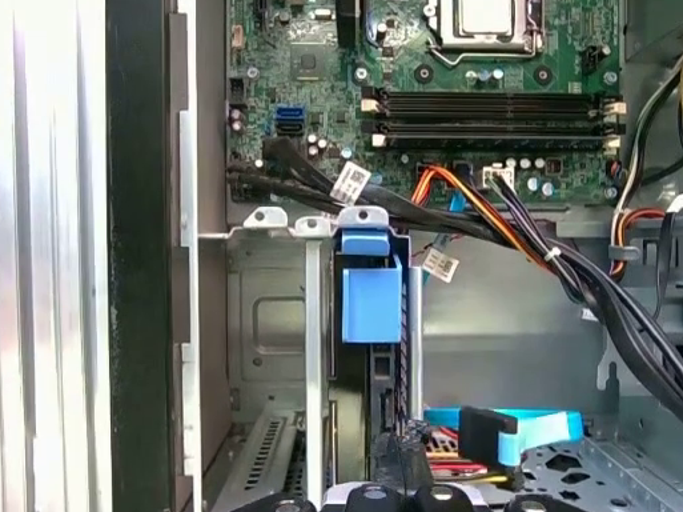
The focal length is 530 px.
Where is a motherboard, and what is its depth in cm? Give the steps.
Position in the image: (400, 50)
Edge pixels: (229, 64), (619, 64)
Apparent span = 619 - 229 = 390 px
Actual span ≈ 24.5 cm
Depth = focal length * actual span / apparent span = 530 * 24.5 / 390 = 33.3 cm
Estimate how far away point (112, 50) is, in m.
0.163
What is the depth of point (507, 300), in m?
0.349
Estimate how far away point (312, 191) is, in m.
0.268
